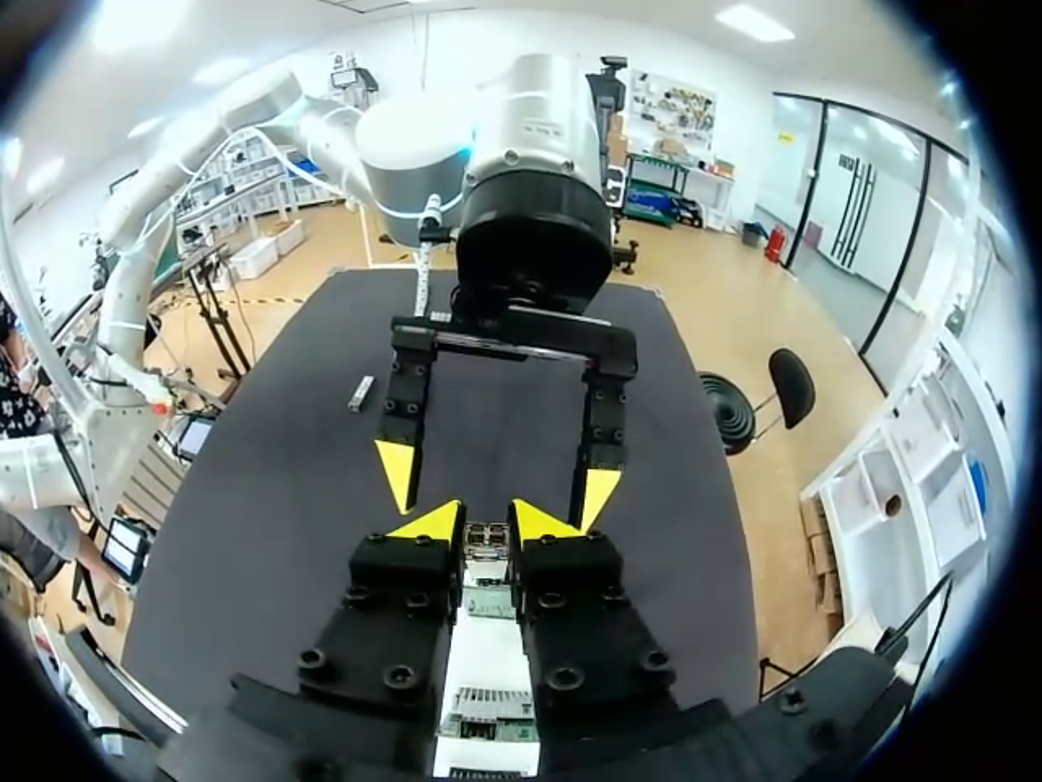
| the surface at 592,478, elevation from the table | 0.156 m. |
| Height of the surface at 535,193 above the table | 0.276 m. |
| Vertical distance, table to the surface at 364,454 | 0.000 m. |
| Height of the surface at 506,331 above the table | 0.198 m. |
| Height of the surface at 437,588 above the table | 0.225 m. |
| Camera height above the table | 0.310 m. |
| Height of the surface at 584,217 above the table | 0.269 m. |
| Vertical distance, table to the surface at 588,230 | 0.265 m. |
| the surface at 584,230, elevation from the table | 0.265 m. |
